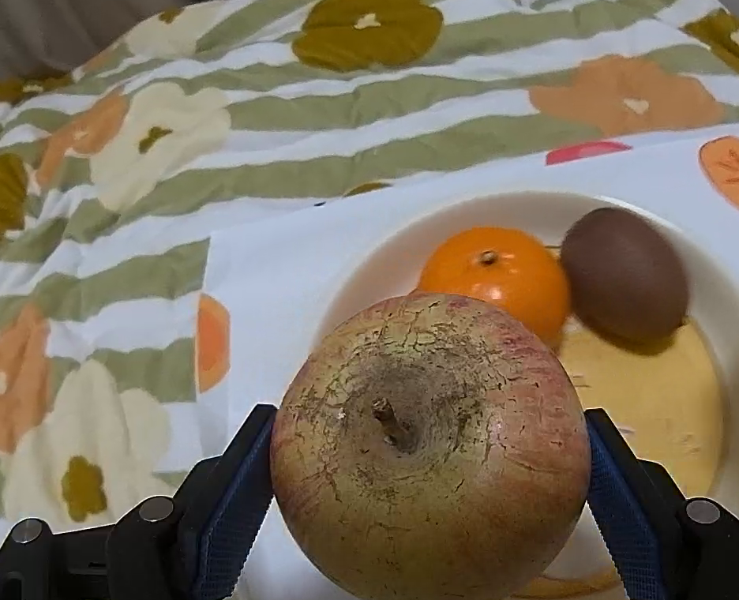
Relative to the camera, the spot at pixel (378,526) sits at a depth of 3.1 inches.
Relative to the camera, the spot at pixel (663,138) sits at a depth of 11.2 inches.
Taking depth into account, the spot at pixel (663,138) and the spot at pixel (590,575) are 11.4 inches apart.
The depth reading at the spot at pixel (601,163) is 10.6 inches.
